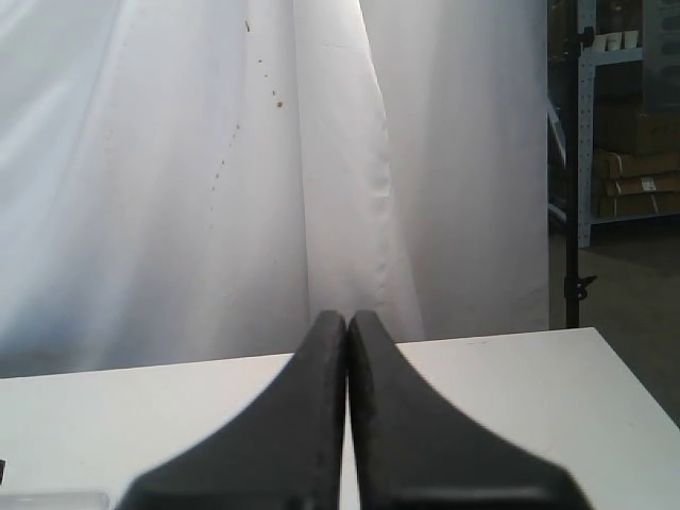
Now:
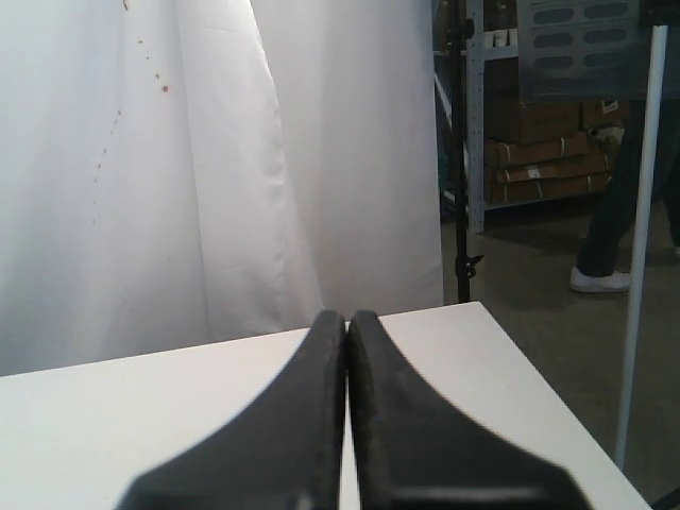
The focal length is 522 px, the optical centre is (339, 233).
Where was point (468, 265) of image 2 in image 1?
[578, 286]
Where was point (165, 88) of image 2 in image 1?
[280, 104]
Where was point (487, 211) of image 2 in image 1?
[593, 226]
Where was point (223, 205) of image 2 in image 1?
[329, 216]
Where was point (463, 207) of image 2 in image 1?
[576, 226]
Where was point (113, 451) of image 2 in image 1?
hidden
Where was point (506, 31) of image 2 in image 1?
[620, 34]
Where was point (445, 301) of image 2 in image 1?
[551, 324]
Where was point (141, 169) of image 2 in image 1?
[255, 180]
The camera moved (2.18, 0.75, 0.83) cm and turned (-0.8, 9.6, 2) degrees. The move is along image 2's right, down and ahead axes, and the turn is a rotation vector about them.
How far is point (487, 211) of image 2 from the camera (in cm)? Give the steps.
Match in image 1: (593, 226)
Lens distortion: small
With the camera's turn undone = (593, 226) rotated by (0.8, -9.6, -2) degrees = (492, 213)
Shift in x = 492 − 487 = 5 px, too small to triangulate
Estimated depth ≈ 318.9 cm
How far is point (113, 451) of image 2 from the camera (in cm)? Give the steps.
Match in image 1: hidden, so can't triangulate
Estimated depth ≈ 51.4 cm
